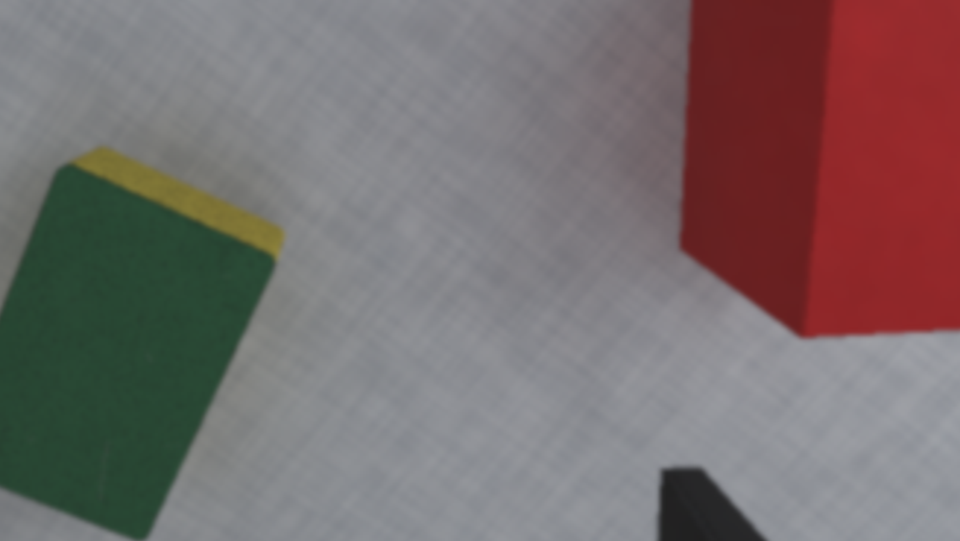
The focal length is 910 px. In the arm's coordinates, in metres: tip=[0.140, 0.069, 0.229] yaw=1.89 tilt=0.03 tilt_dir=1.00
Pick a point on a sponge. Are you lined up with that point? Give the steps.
Sponge: at (112, 340)
Going straight down, the gripper lands at: (341, 245)
Offset right in the image ≈ -0.065 m
Offset up in the image ≈ -0.015 m
Image right, in the arm's axes = (cos(yaw), sin(yaw)) = (cos(1.89), sin(1.89)) = (-0.314, 0.949)
Image up, in the arm's axes = (-sin(yaw), cos(yaw)) = (-0.949, -0.314)
Move = offset right × image right + offset up × image up = -0.065 × (-0.314, 0.949) + (-0.015) × (-0.949, -0.314) = (0.035, -0.057) m
Target = tip + move = (0.140, 0.069) + (0.035, -0.057) = (0.175, 0.012) m
Length of the move = √(0.035² + (-0.057)²) = 0.067 m
Lined up (within 0.02 m)? 0.067 ≥ 0.02, so no
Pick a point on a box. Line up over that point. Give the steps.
Box: at (850, 118)
Going straight down, the gripper lands at: (341, 245)
Offset right in the image ≈ 0.118 m
Offset up in the image ≈ 0.047 m
Image right, in the arm's axes = (cos(yaw), sin(yaw)) = (cos(1.89), sin(1.89)) = (-0.314, 0.949)
Image up, in the arm's axes = (-sin(yaw), cos(yaw)) = (-0.949, -0.314)
Move = offset right × image right + offset up × image up = 0.118 × (-0.314, 0.949) + 0.047 × (-0.949, -0.314) = (-0.082, 0.097) m
Target = tip + move = (0.140, 0.069) + (-0.082, 0.097) = (0.058, 0.166) m
Length of the move = √((-0.082)² + 0.097²) = 0.127 m
Lined up before the move (within 0.02 m)? 0.127 ≥ 0.02, so no
